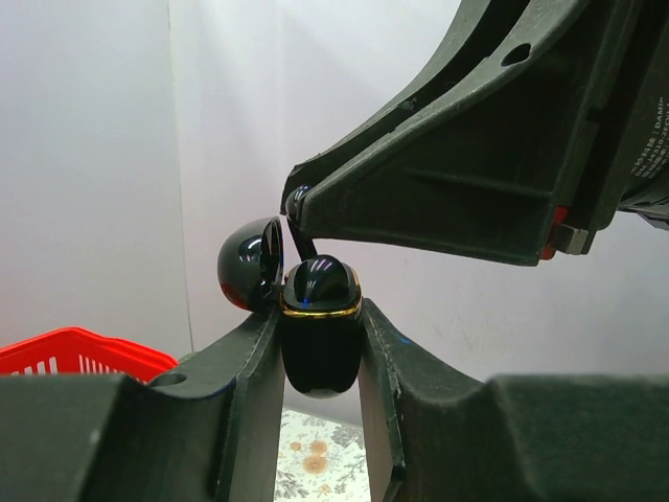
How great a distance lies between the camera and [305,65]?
26.96 inches

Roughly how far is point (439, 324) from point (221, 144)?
523 mm

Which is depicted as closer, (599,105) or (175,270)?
(599,105)

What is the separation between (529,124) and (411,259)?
0.566 m

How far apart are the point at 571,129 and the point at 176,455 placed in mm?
133

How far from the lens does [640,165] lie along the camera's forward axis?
0.146m

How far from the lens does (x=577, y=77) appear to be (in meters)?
0.120

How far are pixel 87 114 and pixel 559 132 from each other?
0.734 metres

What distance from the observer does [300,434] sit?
73.0 centimetres

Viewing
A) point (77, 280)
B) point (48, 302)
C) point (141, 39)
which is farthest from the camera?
point (141, 39)

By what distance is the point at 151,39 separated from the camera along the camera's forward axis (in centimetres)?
75.5

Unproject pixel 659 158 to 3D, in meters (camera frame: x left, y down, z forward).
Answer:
(-0.122, -0.035, 0.148)

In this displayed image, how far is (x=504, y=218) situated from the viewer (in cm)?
13.5

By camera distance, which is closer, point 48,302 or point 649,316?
point 649,316

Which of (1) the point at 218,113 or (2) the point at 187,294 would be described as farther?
(2) the point at 187,294

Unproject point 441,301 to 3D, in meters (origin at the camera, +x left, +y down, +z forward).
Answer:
(-0.192, 0.078, 0.681)

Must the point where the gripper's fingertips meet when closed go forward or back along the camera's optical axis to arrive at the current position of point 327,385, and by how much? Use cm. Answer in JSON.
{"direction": "back", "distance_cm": 3.8}

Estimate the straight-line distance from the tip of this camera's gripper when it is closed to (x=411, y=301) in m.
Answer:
0.576

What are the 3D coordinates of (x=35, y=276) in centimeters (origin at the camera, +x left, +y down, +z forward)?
(43.9, 3.3, 61.1)

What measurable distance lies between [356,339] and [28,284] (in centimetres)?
67.7

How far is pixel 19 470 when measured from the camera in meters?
0.029

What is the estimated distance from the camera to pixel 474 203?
0.435 ft

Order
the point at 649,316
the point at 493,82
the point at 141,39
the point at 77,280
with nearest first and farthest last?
the point at 493,82
the point at 649,316
the point at 77,280
the point at 141,39

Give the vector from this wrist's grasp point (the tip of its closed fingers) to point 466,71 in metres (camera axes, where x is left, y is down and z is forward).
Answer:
(-0.053, -0.085, 0.000)

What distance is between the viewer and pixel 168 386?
2.73 inches

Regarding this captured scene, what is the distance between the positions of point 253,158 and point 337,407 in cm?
49.8

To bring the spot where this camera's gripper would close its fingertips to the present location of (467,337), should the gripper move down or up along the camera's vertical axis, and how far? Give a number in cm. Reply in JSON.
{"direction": "down", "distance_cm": 11.8}
